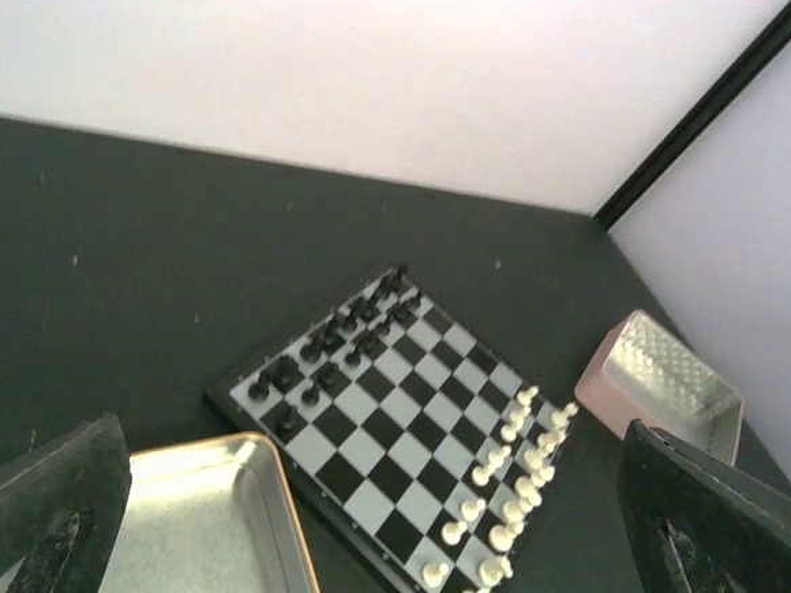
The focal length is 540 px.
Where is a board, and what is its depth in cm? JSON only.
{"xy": [411, 412], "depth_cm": 49.7}
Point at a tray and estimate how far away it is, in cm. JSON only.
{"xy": [210, 524], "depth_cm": 38.0}
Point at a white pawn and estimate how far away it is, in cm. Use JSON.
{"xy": [434, 573], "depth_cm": 40.2}
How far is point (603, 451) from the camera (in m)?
0.584
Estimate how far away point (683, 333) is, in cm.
87.2
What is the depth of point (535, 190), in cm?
93.1
